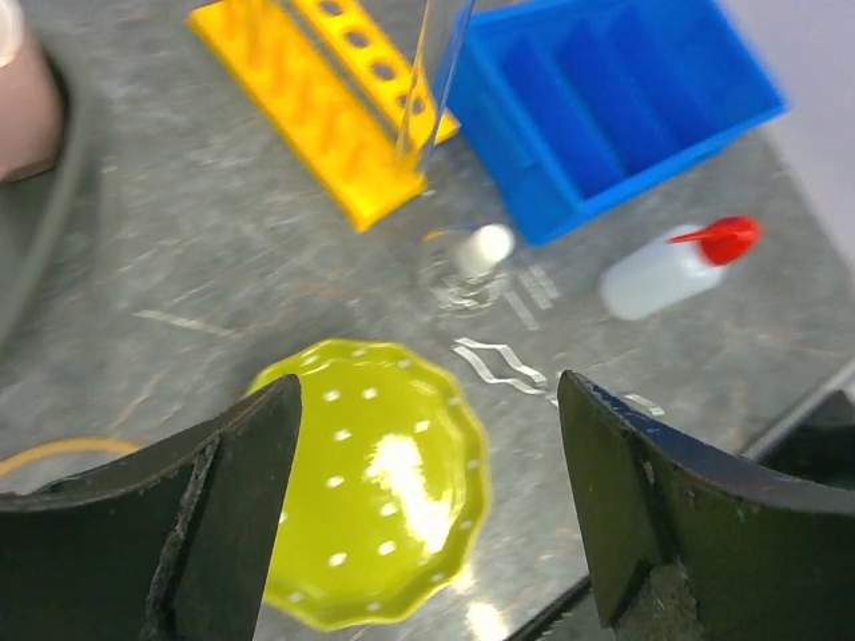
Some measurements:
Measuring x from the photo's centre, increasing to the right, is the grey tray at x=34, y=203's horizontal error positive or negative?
negative
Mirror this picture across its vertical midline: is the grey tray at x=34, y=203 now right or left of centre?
right
